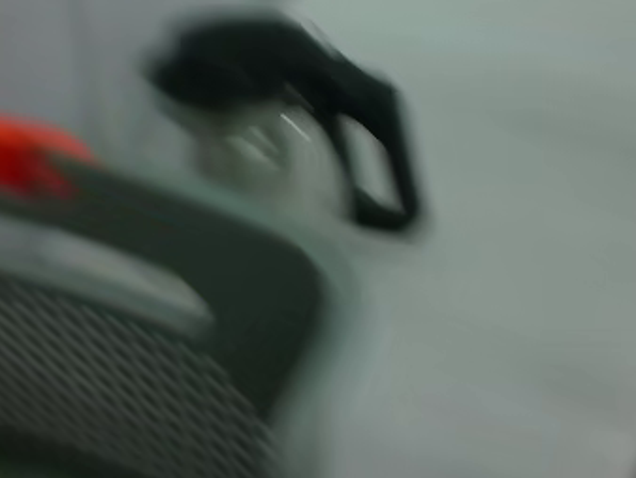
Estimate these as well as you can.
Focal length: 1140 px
depth of the grey-green storage bin located at <76, 343>
[inches] Round it. Answer: 17 inches.
camera to the spot at <465, 42> longer than camera to the spot at <337, 183>? Answer: Yes.
Is the spot at <507, 469> in excess of 9 inches from the lens? Answer: Yes.
Taking depth into account, what's the distance between the spot at <456, 277> and the grey-green storage bin located at <76, 343>, in inches? Round it. Answer: 9 inches.
How far apart, point to point, are the spot at <507, 469> and the spot at <403, 390>, in inches? Round it. Answer: 2 inches.
Depth to the spot at <403, 390>, please. [inches] Round it. Answer: 21 inches.
How much distance separates the camera from the spot at <456, 277>, in inches? Round it. Answer: 23 inches.
Estimate how far from the lens the spot at <241, 251> is. [inches] Round it. Answer: 14 inches.
